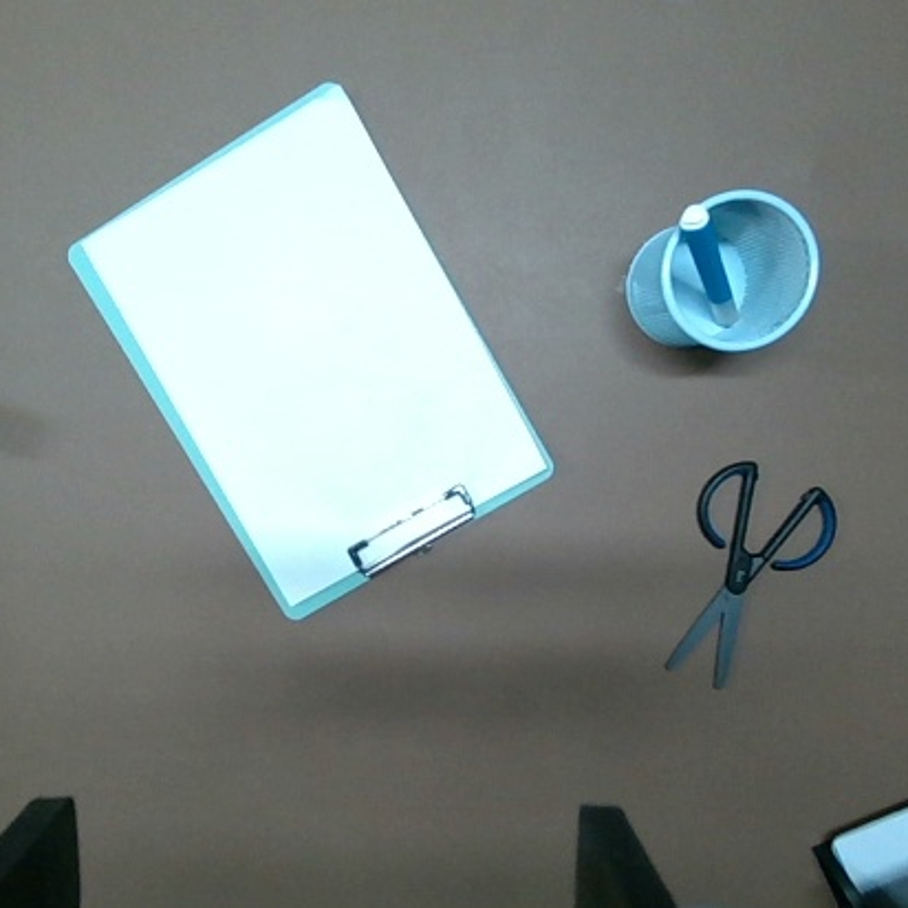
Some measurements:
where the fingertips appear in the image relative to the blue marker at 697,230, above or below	below
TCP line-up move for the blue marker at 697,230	185 millimeters right; 181 millimeters up
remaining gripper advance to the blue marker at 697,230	331 millimeters
